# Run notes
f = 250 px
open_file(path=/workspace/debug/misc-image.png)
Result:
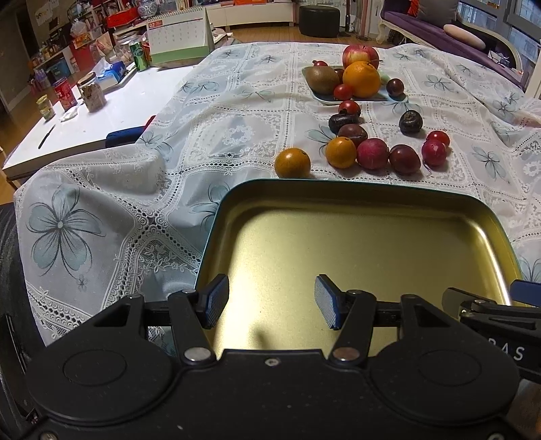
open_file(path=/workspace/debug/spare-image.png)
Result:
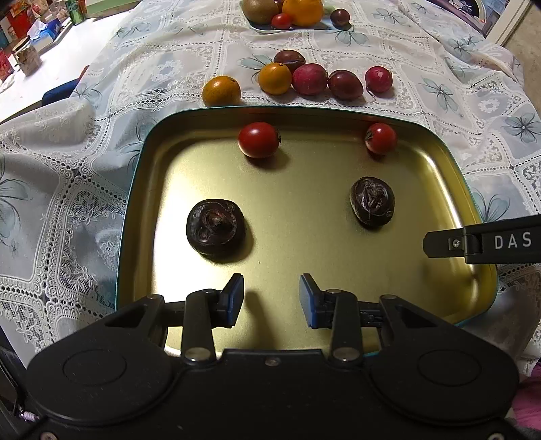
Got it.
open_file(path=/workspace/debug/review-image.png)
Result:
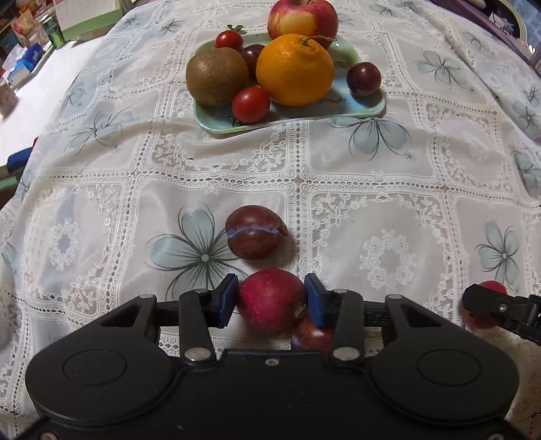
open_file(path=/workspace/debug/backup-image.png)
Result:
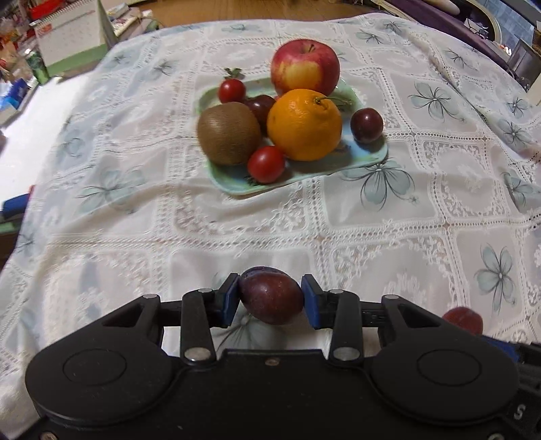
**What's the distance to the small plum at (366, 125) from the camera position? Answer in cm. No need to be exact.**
23

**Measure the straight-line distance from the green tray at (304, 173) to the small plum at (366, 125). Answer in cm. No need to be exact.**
9

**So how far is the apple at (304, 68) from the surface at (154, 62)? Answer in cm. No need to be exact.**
31

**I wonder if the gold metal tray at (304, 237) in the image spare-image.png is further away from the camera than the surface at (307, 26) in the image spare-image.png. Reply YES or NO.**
NO

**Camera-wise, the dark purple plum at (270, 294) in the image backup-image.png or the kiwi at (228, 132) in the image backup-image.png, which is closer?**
dark purple plum

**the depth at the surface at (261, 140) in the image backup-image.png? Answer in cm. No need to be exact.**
22

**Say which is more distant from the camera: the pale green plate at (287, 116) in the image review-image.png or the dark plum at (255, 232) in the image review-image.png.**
pale green plate

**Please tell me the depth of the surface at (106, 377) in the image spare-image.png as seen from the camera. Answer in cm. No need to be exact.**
4

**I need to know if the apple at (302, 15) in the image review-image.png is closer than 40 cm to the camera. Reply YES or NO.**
YES

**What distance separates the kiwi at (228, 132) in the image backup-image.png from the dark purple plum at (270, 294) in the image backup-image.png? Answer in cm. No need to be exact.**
14

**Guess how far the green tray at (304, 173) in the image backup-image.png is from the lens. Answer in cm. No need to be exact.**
23

